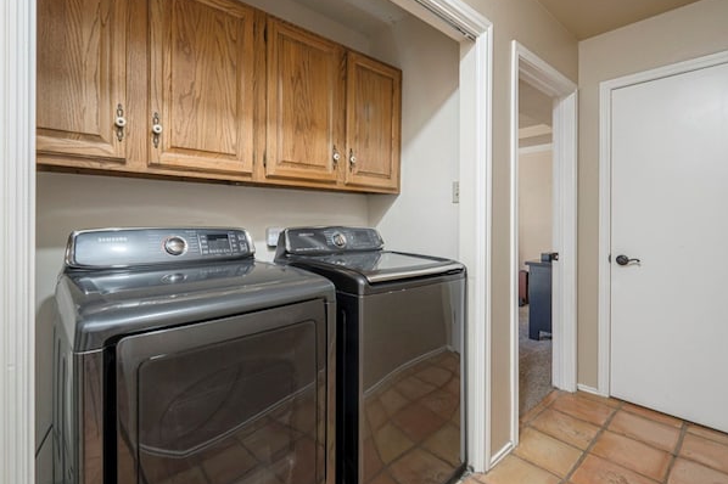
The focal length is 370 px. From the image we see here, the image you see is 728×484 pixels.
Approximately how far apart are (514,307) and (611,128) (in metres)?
1.47

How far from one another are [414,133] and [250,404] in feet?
5.79

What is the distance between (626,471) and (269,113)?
7.88 ft

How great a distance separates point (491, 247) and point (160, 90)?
1550mm

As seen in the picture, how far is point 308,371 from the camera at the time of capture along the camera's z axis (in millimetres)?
1169

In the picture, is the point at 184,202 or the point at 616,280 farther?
the point at 616,280

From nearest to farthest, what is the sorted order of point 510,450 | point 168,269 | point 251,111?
point 168,269 → point 251,111 → point 510,450

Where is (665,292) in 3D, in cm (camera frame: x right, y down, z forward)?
(187, 31, 229)

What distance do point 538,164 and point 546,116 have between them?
205cm

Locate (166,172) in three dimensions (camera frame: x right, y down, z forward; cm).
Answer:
(-76, -27, 141)

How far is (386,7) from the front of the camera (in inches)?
83.2

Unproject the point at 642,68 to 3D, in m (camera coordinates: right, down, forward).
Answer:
(1.76, -1.10, 2.34)

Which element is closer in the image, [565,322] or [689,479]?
[689,479]

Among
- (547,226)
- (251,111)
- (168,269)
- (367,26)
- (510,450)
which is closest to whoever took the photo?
(168,269)

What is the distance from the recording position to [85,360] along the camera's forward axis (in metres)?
0.79

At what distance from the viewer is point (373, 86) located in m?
2.13

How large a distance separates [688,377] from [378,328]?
6.98ft

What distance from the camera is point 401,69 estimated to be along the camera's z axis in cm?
229

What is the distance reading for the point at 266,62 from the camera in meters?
1.66

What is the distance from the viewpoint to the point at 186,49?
1427mm

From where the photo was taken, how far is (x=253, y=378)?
40.9 inches

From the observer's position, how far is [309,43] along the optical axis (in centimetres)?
181
